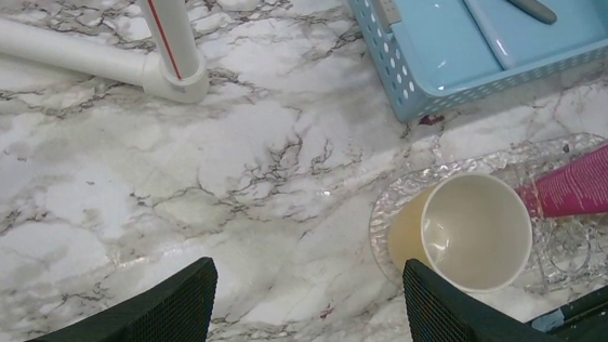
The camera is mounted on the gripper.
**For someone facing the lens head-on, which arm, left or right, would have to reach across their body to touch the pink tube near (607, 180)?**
Right

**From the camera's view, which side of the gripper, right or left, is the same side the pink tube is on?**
Right

